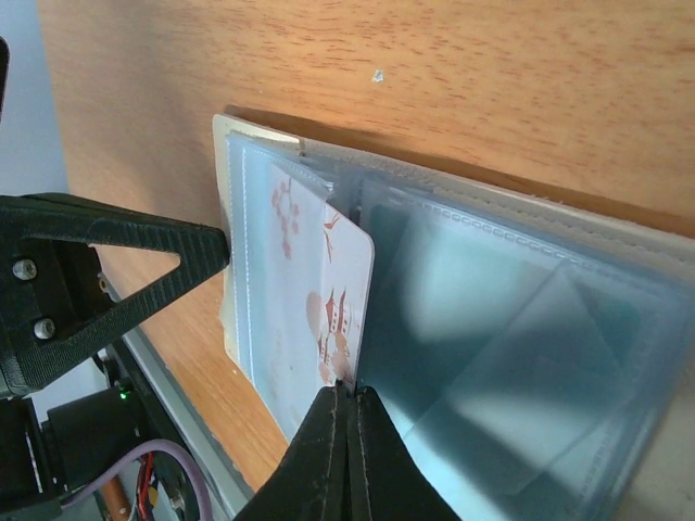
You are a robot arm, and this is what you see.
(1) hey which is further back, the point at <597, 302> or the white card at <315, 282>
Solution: The white card at <315, 282> is the farther one.
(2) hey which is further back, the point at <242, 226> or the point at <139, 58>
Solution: The point at <139, 58> is the farther one.
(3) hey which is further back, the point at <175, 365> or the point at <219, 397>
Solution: The point at <175, 365> is the farther one.
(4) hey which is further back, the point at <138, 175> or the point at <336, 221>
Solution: The point at <138, 175> is the farther one.
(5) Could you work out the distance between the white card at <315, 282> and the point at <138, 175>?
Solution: It comes to 19.7 centimeters.
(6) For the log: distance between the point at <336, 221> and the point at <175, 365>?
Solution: About 23.1 centimeters, straight-line.
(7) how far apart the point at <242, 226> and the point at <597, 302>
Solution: Estimated: 10.9 centimeters.
